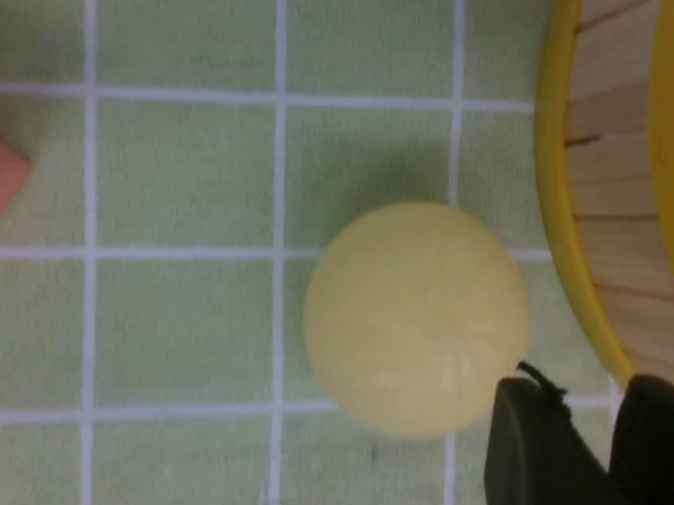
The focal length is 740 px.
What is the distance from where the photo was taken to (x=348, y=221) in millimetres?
199

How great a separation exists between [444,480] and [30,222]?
5.06 inches

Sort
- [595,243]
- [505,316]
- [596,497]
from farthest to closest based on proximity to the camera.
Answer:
[595,243] > [505,316] > [596,497]

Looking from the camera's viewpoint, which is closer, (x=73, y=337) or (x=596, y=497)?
(x=596, y=497)

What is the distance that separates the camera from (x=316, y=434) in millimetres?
198

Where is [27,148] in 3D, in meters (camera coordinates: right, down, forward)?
(-0.077, -0.026, 0.181)

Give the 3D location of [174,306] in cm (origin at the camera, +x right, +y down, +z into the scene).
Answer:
(-4.2, 1.4, 19.0)

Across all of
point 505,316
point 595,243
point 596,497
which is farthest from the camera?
point 595,243

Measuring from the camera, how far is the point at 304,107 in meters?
0.195

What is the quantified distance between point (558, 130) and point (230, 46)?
0.287 ft

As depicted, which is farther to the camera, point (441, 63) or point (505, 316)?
point (441, 63)

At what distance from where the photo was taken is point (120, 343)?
187 mm

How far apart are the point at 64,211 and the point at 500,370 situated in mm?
113

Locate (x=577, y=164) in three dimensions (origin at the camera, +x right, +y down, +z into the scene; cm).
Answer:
(6.1, -2.2, 19.3)

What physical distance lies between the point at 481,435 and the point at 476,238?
0.207 feet

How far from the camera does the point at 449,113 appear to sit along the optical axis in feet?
0.667

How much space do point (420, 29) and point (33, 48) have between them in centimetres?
10.0

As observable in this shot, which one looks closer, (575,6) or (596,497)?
(596,497)

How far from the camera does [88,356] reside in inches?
7.30

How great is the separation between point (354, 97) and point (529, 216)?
0.059 m

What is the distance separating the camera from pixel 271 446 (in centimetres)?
19.6

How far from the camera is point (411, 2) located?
0.657ft

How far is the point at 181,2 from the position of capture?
0.188 metres
